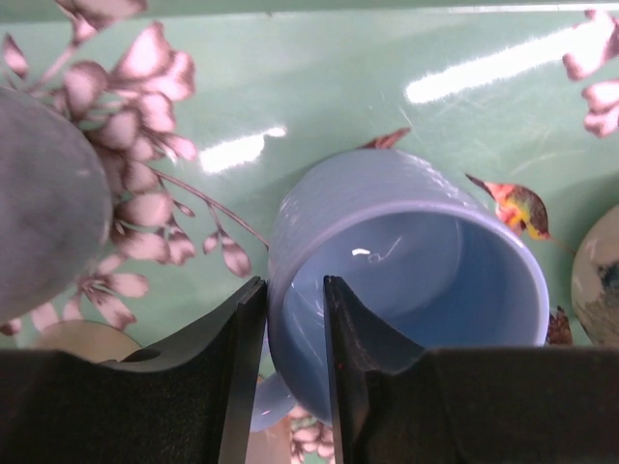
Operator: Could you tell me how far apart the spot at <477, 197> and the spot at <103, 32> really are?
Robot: 196 mm
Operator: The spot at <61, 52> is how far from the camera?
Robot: 172 mm
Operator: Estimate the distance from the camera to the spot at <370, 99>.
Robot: 180 mm
